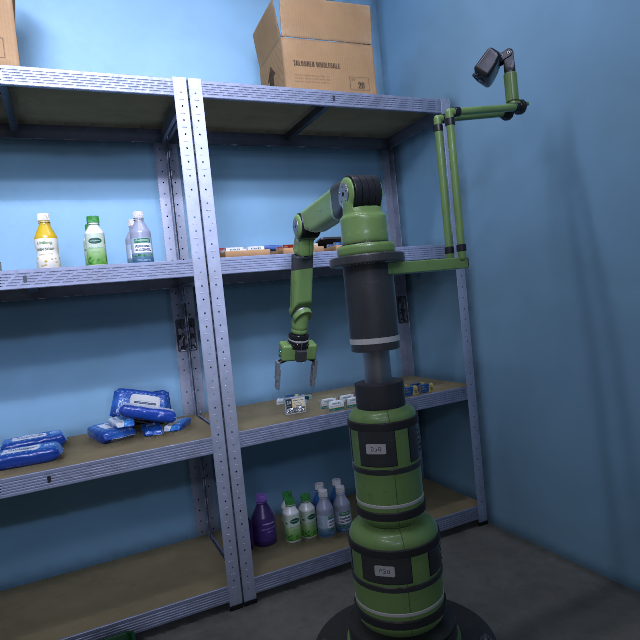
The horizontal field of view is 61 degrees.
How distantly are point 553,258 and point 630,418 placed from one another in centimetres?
48.0

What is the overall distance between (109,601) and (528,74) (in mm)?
1921

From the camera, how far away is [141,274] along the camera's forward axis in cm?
145.1

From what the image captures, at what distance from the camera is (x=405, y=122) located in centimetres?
205.9

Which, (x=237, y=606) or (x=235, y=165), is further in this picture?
(x=235, y=165)

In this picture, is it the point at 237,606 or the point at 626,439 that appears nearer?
the point at 626,439

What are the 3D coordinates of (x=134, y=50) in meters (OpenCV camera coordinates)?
(-0.626, -0.910, 1.838)

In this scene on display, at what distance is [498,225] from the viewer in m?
1.752

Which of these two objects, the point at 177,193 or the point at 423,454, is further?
the point at 423,454

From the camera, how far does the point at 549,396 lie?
1.638m

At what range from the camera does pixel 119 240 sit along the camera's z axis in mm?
1812

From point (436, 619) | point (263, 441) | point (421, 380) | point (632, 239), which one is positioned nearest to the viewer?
point (436, 619)

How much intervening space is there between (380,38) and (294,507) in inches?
73.15

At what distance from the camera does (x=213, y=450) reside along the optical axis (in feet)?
5.003

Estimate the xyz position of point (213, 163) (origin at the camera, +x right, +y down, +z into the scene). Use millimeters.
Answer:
(-381, -560, 1948)

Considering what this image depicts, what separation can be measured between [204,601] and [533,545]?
1035 millimetres

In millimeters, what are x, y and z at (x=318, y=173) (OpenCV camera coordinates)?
(-6, -572, 2123)

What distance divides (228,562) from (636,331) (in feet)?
4.113

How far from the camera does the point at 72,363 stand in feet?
5.738

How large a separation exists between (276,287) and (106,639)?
3.957 feet

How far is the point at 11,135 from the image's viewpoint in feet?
5.488

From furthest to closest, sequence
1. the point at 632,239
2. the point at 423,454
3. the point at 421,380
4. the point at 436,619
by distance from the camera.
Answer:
the point at 423,454 > the point at 421,380 > the point at 632,239 > the point at 436,619

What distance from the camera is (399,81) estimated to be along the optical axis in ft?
7.052
